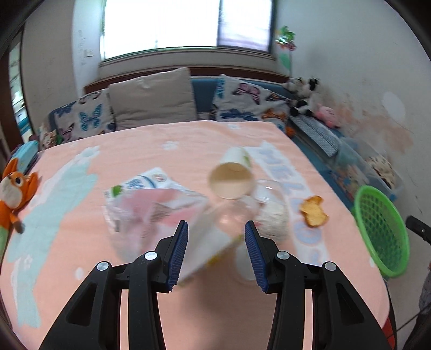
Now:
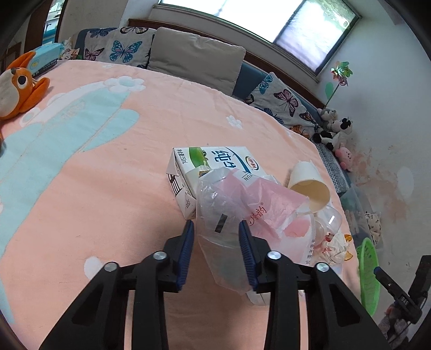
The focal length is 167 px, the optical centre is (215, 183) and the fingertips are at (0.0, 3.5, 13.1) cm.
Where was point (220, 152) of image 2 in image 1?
[133, 181]
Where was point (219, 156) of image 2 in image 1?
[132, 184]
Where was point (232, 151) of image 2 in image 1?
[143, 176]
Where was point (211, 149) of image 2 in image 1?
[127, 182]
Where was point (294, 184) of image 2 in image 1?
[215, 173]
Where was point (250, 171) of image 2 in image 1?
[155, 184]
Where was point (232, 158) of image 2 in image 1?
[142, 181]
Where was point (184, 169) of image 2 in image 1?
[107, 203]
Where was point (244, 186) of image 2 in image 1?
[133, 200]
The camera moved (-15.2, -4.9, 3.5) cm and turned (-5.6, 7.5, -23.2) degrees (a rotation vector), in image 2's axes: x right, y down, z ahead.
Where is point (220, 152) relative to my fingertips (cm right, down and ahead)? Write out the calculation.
Same point in image 1: (133, 181)
Lens distortion: too large to triangulate
Depth ~ 18.7 cm
Right of the camera = (x - centre x) * depth / focal length = (220 - 215) * 18.7 / 167 = 0.6 cm
Down from the camera = (y - centre y) * depth / focal length = (152 - 183) * 18.7 / 167 = -3.5 cm
From the fingertips = (right, down, depth) - fingertips = (0.6, -3.5, 18.7) - (0.0, 3.5, 13.1) = (0.6, -7.0, 5.6) cm
Is that point where the fingertips would close? no
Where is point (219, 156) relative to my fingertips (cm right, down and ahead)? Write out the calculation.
Same point in image 1: (132, 184)
Lens distortion: too large to triangulate
Depth ~ 18.3 cm
Right of the camera = (x - centre x) * depth / focal length = (219 - 215) * 18.3 / 167 = 0.4 cm
Down from the camera = (y - centre y) * depth / focal length = (156 - 183) * 18.3 / 167 = -3.0 cm
From the fingertips = (right, down, depth) - fingertips = (0.4, -3.0, 18.3) - (0.0, 3.5, 13.1) = (0.4, -6.5, 5.2) cm
Is that point where the fingertips would close? no
